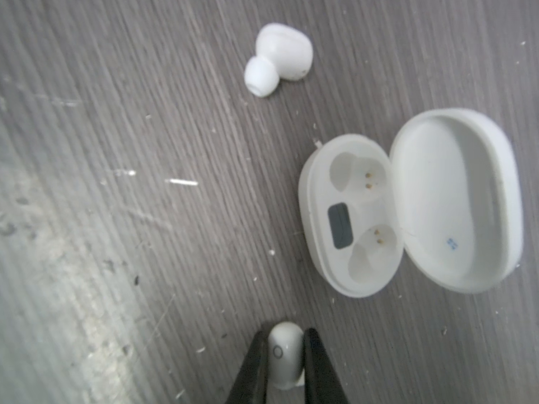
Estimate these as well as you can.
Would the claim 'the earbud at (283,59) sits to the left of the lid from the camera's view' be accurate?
yes

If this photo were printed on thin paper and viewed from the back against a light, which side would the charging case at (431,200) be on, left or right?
left

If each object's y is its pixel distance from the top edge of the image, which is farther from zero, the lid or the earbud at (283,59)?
the lid

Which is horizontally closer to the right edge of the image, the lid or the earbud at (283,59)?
the lid

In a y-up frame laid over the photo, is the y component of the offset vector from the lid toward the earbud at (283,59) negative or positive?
positive

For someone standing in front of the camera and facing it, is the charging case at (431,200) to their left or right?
left

